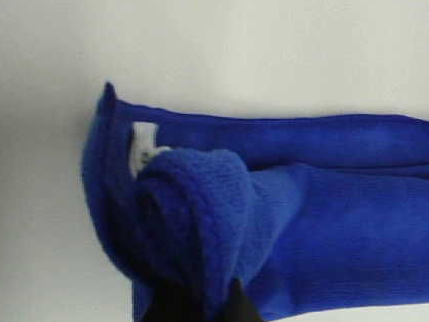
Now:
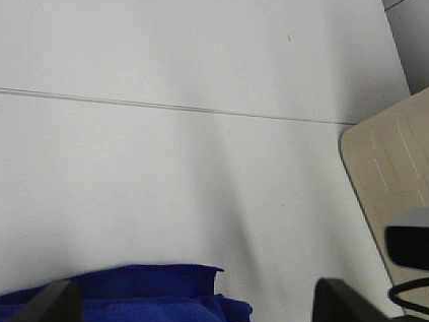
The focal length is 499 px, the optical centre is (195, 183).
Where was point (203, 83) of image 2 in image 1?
out of view
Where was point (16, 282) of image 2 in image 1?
[279, 107]
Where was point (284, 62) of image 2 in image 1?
out of view
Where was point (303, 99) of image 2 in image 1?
out of view
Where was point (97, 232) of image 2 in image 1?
[353, 71]
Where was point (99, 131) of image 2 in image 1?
out of view
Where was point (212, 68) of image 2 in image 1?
out of view
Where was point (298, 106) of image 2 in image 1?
out of view
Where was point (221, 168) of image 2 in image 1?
out of view
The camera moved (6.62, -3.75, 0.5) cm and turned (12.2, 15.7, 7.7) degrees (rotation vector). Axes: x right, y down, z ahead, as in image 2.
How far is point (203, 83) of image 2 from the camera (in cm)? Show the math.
Same point in image 1: out of view, so can't triangulate
Depth ≈ 43.5 cm
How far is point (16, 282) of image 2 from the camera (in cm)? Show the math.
Same point in image 1: (279, 107)
Lens distortion: small
Without the rotation = (279, 107) rotated by (-12.2, -15.7, -7.7) degrees = (137, 213)
Disparity in x = 137 - 16 = 121 px
Pixels from centre = 137 - 195 = -58 px
Depth = (focal length * move right - pixels from centre * move ahead) / disparity = (499 * 6.62 - (-58) * 0.5) / 121 = (3303.38 - (-29)) / 121 = 3332.38 / 121 = 27.5 cm
